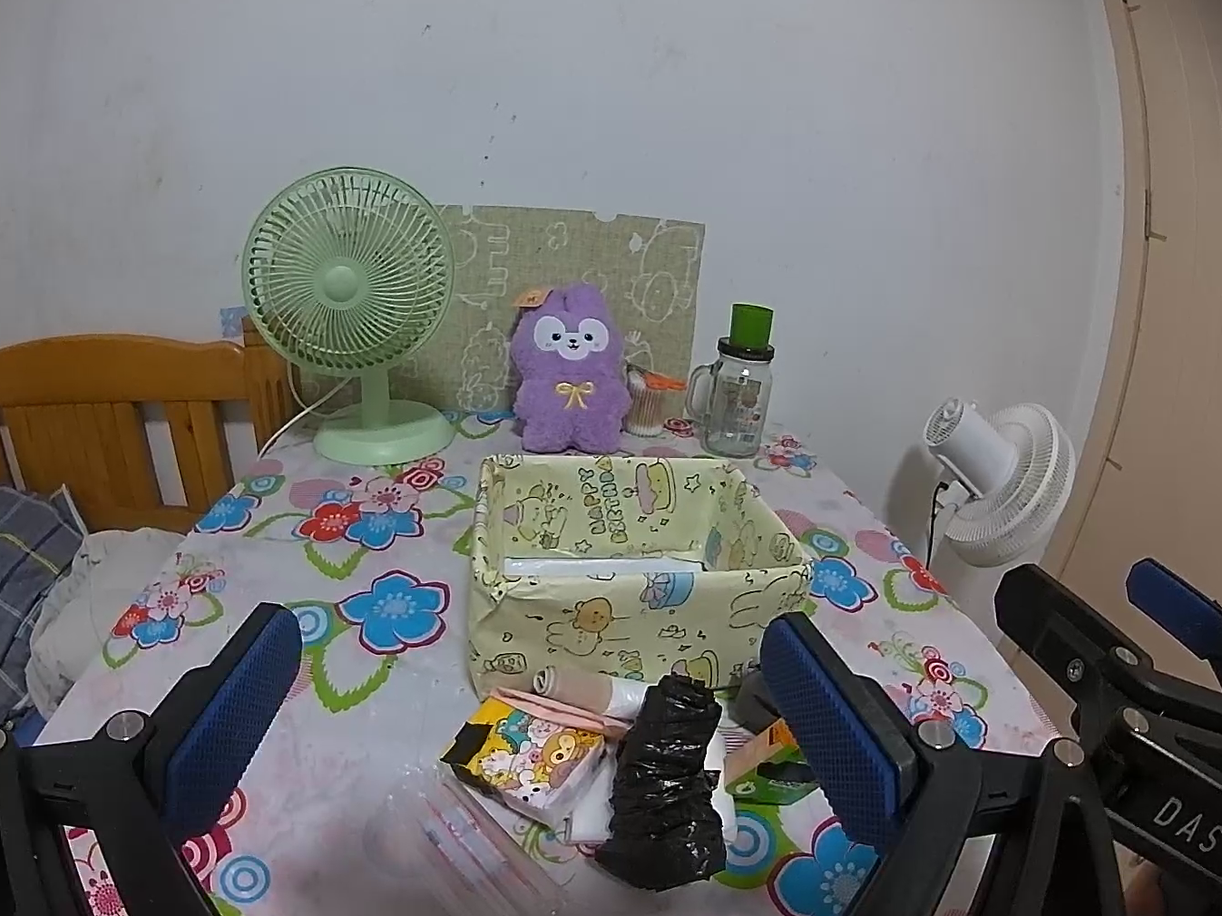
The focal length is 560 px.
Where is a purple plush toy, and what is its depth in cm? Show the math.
Position in the image: (570, 378)
Opposite edges: (514, 373), (626, 366)
Span in the image = sqrt((626 - 514)**2 + (373 - 366)**2) = 112 px
Real span ~ 13.9 cm
Distance = focal length * real span / span in the image = 560 * 13.9 / 112 = 69.5 cm
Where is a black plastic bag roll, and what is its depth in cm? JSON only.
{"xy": [665, 786], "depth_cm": 21.7}
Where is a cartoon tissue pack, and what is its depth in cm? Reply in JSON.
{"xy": [524, 755], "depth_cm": 25.0}
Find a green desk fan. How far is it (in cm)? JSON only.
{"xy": [352, 324], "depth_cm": 52.1}
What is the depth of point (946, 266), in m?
0.720
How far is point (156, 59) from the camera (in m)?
0.549
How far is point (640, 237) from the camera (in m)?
0.715
